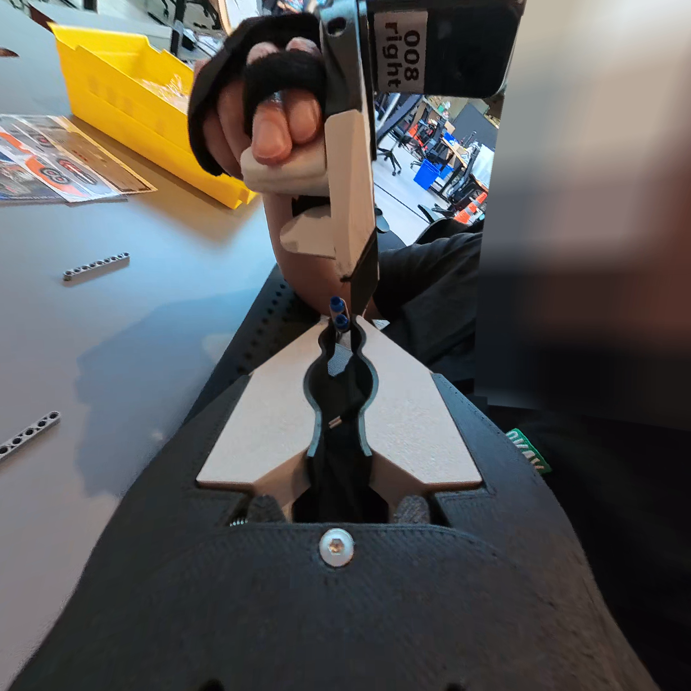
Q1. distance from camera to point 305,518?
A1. ~0.274 m.

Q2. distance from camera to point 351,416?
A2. ~0.319 m.

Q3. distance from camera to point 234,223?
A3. ~0.512 m.

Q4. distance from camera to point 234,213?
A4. ~0.530 m.

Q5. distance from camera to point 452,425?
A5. ~0.077 m.

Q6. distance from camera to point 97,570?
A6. ~0.051 m.

